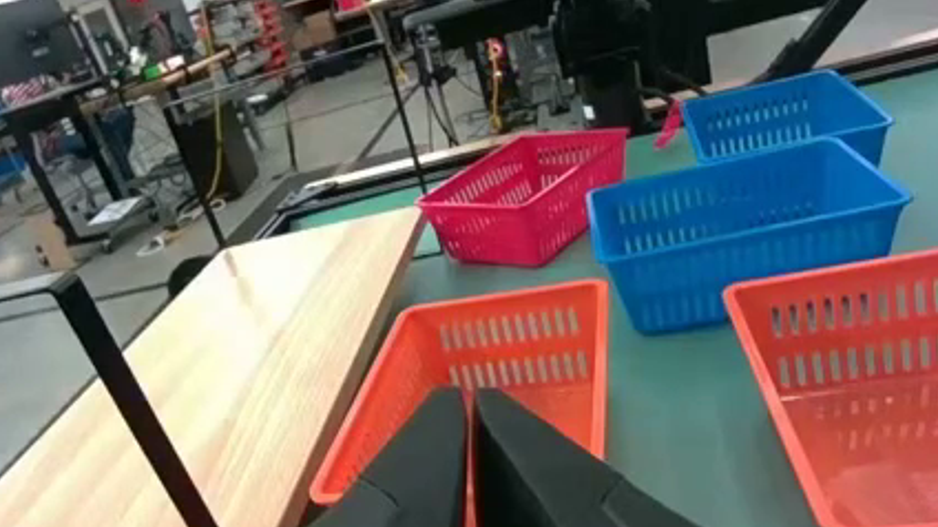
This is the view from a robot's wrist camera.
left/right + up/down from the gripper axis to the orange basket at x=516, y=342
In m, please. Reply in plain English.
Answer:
It's 0.056m to the right and 0.117m down.
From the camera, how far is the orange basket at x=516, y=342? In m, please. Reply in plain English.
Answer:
0.426m from the camera.
